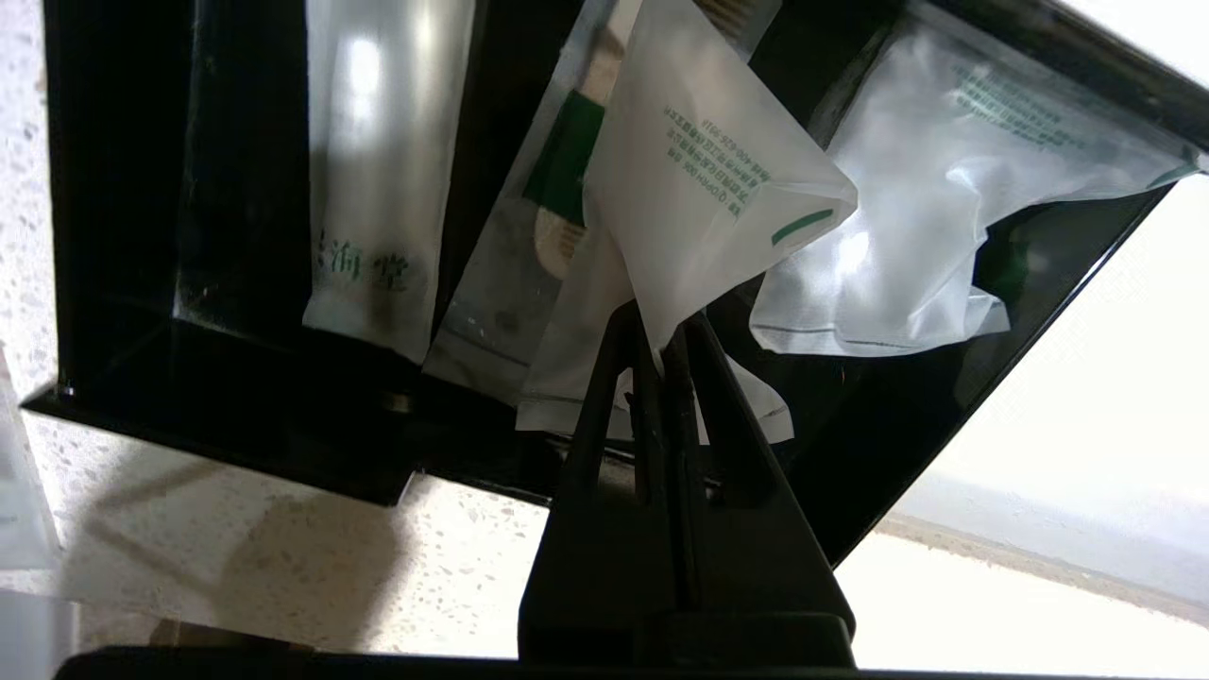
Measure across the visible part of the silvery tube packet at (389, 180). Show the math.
Actual size: about 3.3 cm
Endpoints: (310, 180), (450, 181)
Size in the image = sqrt((450 - 310)^2 + (181 - 180)^2) = 140 px
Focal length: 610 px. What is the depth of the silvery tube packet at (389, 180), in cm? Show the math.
Distance = focal length * actual size / size in the image = 610 * 3.3 / 140 = 14.4 cm
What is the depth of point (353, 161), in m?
0.14
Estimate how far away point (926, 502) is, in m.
0.24
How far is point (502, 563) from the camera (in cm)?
23.1
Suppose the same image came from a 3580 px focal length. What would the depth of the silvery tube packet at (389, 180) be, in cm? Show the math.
Distance = focal length * actual size / size in the image = 3580 * 3.3 / 140 = 84.4 cm
